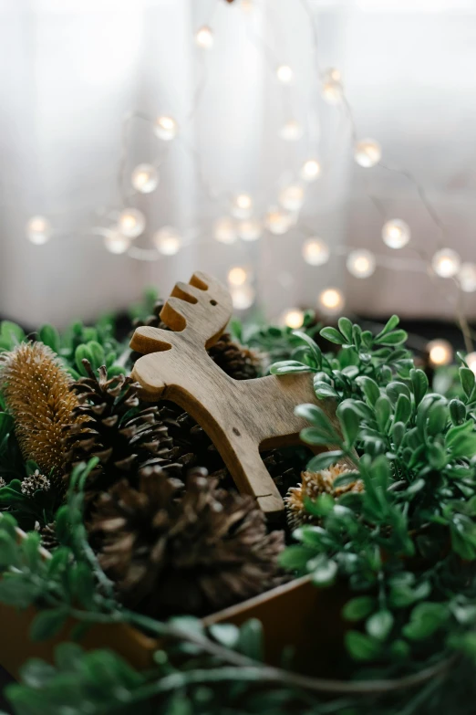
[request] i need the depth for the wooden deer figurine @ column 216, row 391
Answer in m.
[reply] 0.476 metres.
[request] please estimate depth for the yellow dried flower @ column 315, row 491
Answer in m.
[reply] 0.449 metres.
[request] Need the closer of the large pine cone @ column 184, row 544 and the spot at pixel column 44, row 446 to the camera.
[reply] The large pine cone @ column 184, row 544.
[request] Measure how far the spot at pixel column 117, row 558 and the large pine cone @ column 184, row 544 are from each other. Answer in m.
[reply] 0.024 metres.
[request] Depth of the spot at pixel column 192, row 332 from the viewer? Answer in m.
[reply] 0.493 metres.
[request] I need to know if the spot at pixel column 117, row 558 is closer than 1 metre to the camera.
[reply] Yes.
